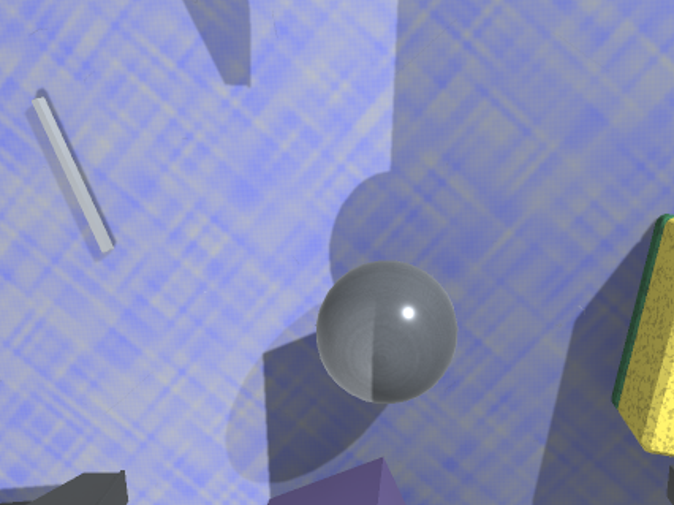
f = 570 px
1. Left or right: which way must the jaws travel to line up with the driver bit?
A) right
B) left
B
2. In this picture, how far from the camera is the driver bit?
A) 89 millimeters
B) 187 millimeters
B
3. Identify whether the end effector should move up or down in the wrist image to point at the driver bit.
A) down
B) up
B
4. The spot at pixel (382, 355) vs the spot at pixel (584, 49), closer to tool tip?
A) the spot at pixel (584, 49)
B) the spot at pixel (382, 355)
B
